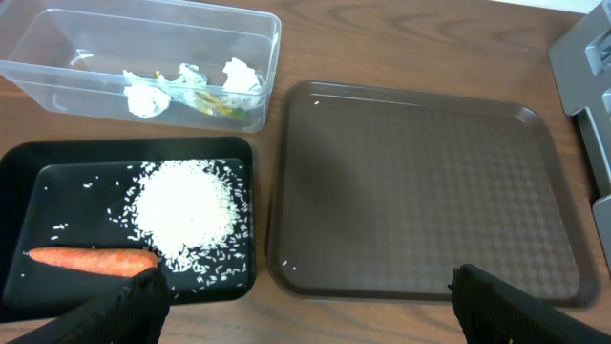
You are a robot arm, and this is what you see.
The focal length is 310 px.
Q1. Where's the carrot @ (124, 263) relative to the claw, left or right?
A1. left

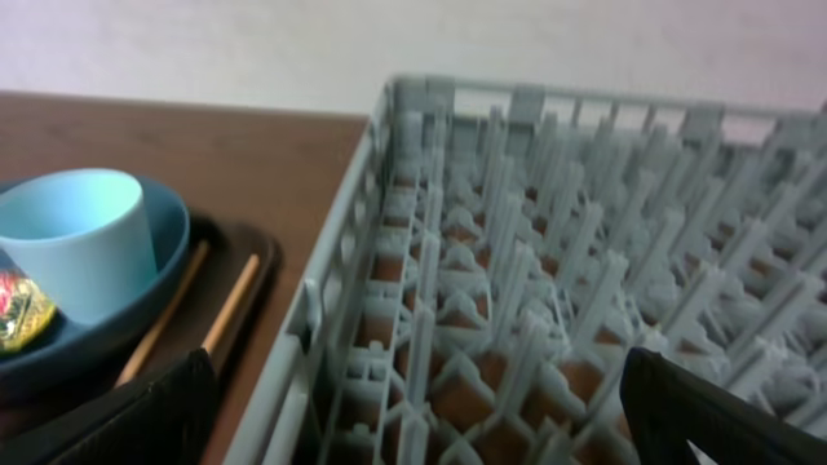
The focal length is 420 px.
Q2. Where's the light blue cup relative to the claw, left or right?
A2. left

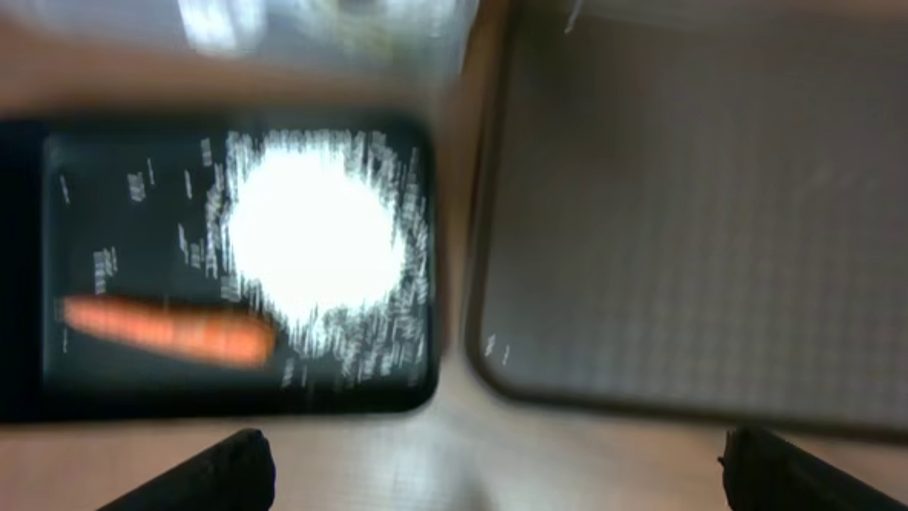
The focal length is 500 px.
Q3. Where's the carrot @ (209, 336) relative to the claw, left or right?
A3. left

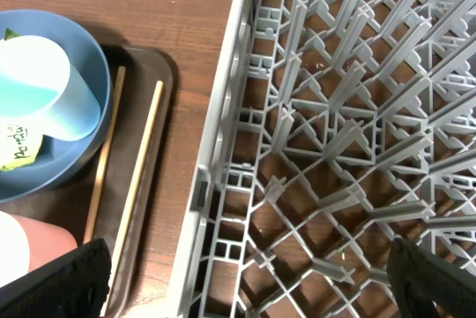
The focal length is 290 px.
Q4. Where's the yellow snack wrapper relative to the claw, left or right?
A4. left

